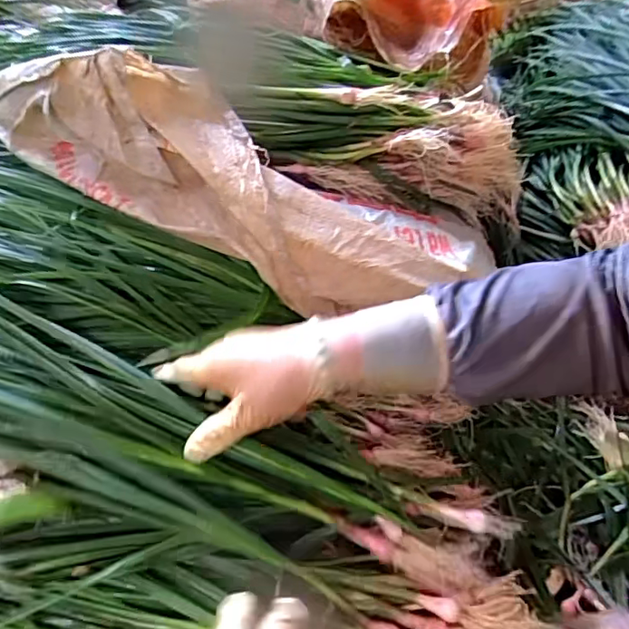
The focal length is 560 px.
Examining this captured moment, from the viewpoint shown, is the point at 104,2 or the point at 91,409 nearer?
the point at 91,409

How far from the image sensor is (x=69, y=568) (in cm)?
35.3

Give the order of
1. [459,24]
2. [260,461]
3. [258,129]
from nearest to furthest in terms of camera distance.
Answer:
[260,461]
[258,129]
[459,24]

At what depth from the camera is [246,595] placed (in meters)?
0.337

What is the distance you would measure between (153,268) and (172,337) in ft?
0.206

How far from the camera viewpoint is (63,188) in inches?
18.67

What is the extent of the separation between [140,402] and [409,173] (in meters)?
0.378

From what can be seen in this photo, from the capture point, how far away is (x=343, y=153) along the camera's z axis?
57.2 cm

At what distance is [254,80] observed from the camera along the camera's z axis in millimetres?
576

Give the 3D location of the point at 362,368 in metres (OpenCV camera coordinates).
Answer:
(0.030, 0.034, 0.353)

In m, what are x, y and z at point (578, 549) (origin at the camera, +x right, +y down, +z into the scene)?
(0.234, 0.208, 0.509)

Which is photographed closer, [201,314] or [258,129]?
[201,314]

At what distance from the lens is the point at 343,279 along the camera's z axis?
0.438m

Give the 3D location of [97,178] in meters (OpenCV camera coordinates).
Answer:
(-0.187, -0.118, 0.473)

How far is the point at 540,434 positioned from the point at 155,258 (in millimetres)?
398

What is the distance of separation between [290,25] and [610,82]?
1.470 ft

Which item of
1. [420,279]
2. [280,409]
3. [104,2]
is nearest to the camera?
[280,409]

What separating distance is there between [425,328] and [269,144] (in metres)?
0.297

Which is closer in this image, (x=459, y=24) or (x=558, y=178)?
(x=459, y=24)

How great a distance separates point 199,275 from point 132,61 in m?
0.176

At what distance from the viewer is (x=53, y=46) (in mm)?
679

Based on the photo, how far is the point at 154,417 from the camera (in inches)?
15.80

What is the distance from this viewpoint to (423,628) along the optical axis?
376mm
